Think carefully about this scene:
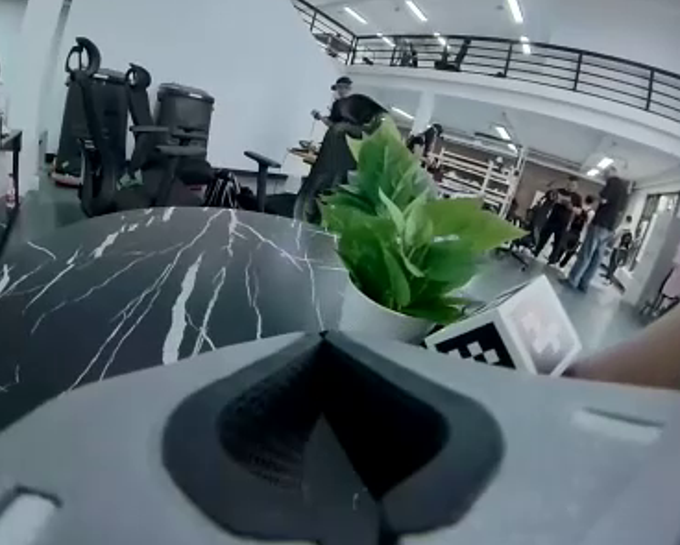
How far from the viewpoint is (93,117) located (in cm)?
76.5

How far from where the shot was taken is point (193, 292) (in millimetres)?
337

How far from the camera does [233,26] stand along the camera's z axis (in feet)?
7.651

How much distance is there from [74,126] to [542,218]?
561.4cm

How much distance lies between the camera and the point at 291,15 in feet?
9.181

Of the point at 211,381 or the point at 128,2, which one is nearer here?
the point at 211,381

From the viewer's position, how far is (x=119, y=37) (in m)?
1.580

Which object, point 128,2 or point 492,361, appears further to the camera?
point 128,2

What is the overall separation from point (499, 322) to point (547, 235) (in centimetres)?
496.7

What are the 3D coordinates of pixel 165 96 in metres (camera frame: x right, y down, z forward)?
(-1.684, -1.596, 2.012)

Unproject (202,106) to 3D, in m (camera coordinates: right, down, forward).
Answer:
(-1.391, -1.609, 2.256)

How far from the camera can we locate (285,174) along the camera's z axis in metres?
3.704

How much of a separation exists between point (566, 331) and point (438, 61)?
20.487ft

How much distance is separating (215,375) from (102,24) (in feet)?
11.124

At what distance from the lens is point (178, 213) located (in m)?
0.516

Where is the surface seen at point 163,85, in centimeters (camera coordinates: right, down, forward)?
(-174.7, -174.3, 201.3)

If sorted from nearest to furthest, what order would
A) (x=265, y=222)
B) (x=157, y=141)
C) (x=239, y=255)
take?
(x=239, y=255) → (x=265, y=222) → (x=157, y=141)

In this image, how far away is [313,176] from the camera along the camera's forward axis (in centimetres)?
134.0

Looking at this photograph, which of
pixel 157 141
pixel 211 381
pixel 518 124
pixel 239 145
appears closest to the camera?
pixel 211 381

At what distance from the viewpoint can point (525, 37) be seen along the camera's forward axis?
345.5cm

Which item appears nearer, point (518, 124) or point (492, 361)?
point (492, 361)

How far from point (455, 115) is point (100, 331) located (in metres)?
6.143

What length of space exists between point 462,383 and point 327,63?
4.982m
